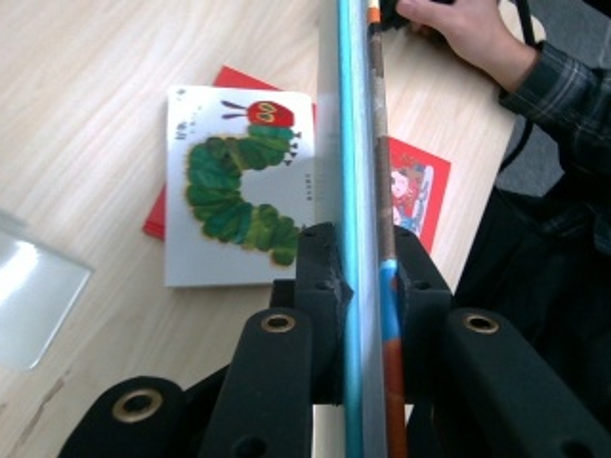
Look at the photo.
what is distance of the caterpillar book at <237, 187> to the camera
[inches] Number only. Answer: 13.8
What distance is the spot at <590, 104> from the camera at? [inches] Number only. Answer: 16.6
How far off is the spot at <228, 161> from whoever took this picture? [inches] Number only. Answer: 14.0
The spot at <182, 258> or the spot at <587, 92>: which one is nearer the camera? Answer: spot at <182, 258>
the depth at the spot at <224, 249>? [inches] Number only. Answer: 13.1
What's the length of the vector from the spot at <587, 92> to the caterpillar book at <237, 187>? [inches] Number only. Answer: 14.7
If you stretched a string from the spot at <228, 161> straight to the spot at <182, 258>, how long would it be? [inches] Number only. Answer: 3.6
